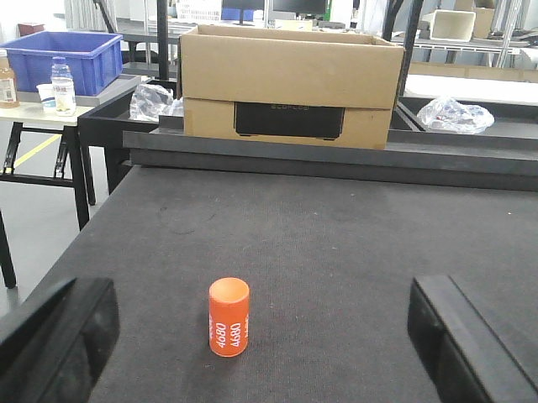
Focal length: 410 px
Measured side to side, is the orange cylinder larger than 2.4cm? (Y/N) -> Y
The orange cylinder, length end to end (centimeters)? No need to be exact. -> 9cm
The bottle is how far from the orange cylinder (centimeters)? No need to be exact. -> 114cm
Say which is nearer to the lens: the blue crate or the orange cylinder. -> the orange cylinder
